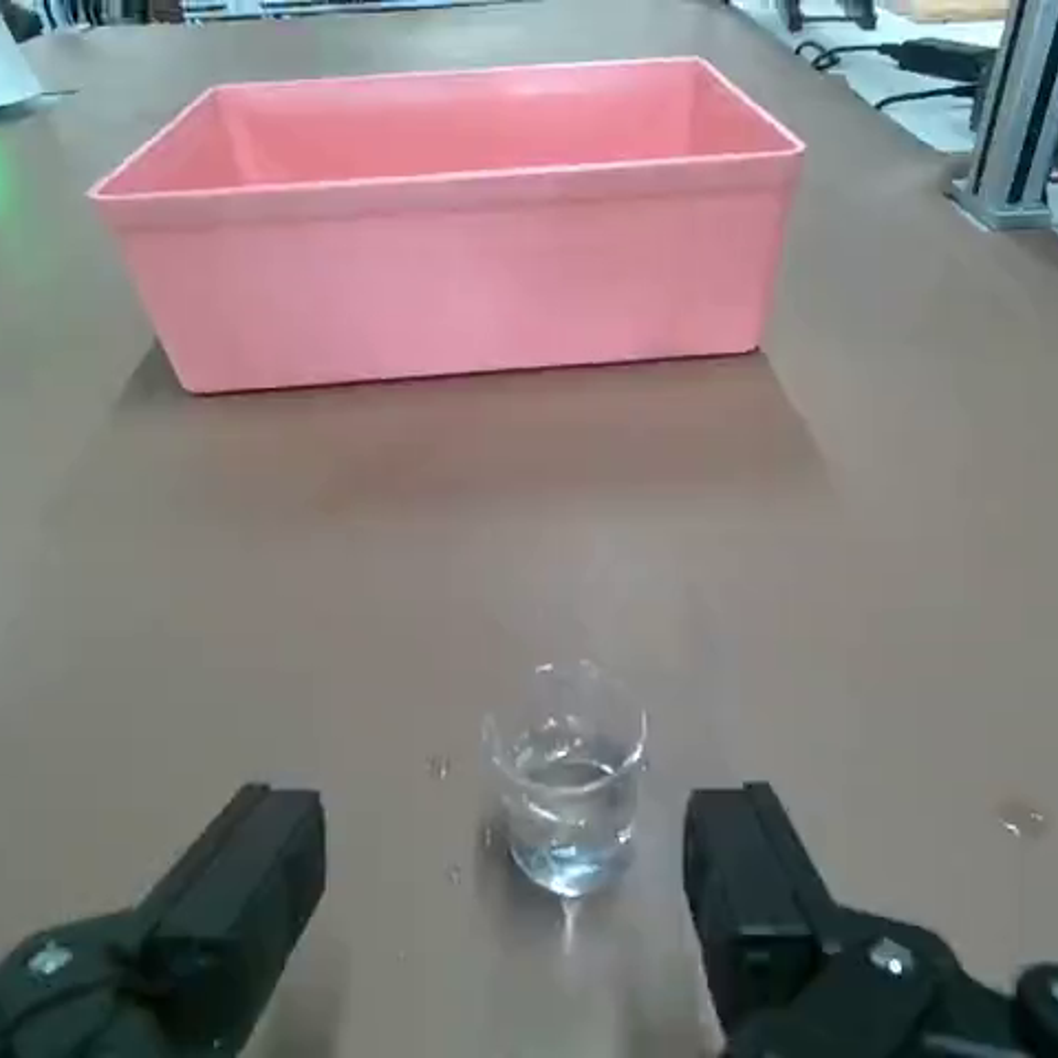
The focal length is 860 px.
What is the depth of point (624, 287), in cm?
41.2
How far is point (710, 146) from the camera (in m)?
0.523
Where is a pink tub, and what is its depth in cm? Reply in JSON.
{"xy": [397, 225], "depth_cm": 38.0}
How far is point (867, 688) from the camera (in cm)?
27.0
